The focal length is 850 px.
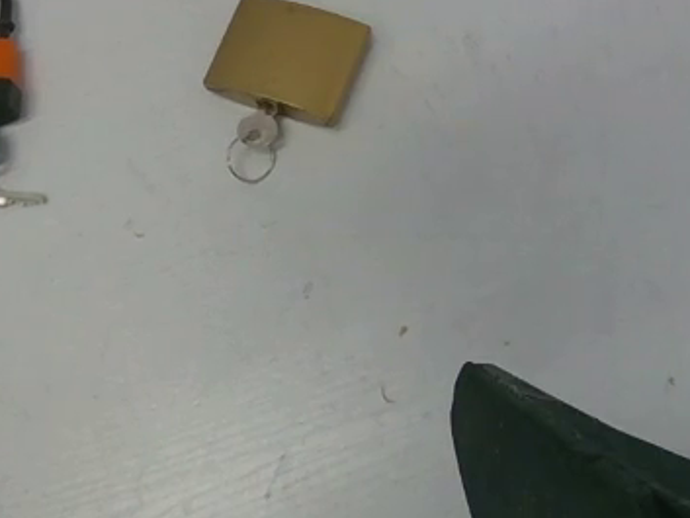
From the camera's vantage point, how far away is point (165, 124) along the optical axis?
1.357ft

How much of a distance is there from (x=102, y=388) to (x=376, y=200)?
152mm

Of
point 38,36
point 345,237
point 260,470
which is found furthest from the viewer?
point 38,36

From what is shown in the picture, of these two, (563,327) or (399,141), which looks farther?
(399,141)

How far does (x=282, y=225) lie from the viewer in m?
0.394

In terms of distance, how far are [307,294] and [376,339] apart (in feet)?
0.120

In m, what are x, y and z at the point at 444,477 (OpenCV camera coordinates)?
(0.040, 0.090, 0.358)

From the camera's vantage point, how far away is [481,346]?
0.370 meters

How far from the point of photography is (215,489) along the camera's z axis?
36.4 cm

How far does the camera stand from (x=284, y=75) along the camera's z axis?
39.4 centimetres

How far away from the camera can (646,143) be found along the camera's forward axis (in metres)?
0.387

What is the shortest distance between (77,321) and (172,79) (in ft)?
0.427

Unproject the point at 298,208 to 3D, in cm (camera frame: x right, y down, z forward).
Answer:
(-2.3, -2.3, 39.5)

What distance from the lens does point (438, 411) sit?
0.365 m

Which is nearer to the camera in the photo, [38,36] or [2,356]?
[2,356]

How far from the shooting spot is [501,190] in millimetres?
388

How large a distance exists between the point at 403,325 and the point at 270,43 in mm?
144

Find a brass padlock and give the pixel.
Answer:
(284, 53)

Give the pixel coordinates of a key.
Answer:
(251, 153)
